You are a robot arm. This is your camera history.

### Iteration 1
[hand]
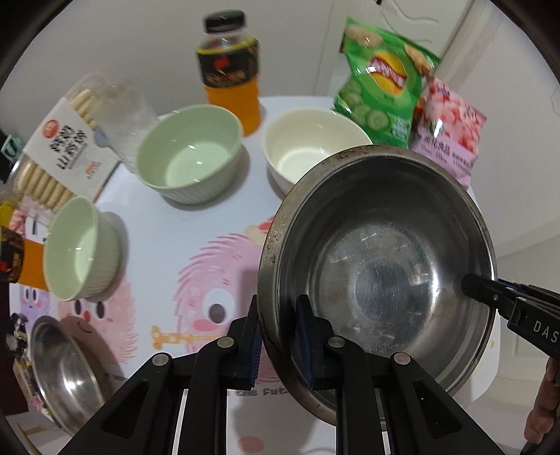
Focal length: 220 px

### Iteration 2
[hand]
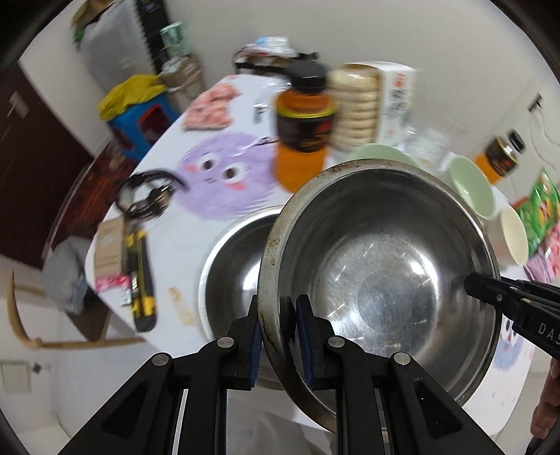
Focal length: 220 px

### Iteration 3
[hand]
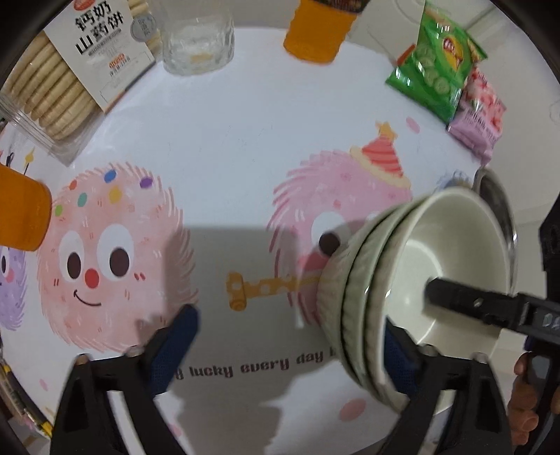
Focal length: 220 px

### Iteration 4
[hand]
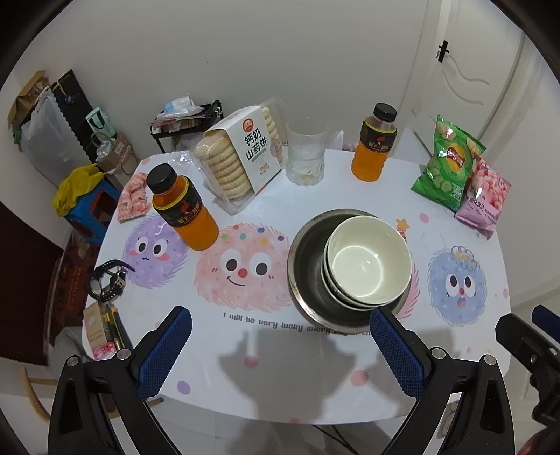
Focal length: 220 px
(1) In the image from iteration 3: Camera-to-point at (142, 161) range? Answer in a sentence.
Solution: That's 5.2 in.
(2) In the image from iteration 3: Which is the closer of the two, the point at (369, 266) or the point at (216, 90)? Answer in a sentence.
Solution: The point at (369, 266) is the nearer one.
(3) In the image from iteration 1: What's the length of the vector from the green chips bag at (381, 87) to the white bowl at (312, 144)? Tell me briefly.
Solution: About 4.5 in apart.
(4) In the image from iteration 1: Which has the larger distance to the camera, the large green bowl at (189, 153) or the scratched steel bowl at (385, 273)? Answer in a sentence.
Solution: The large green bowl is more distant.
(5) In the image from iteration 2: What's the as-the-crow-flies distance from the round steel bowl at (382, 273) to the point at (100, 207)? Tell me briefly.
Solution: Just about 63.7 in.
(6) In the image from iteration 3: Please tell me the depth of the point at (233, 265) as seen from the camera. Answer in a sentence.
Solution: I'd estimate 5.6 in.
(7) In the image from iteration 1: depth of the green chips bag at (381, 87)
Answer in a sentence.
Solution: The camera is 7.0 in from the green chips bag at (381, 87).
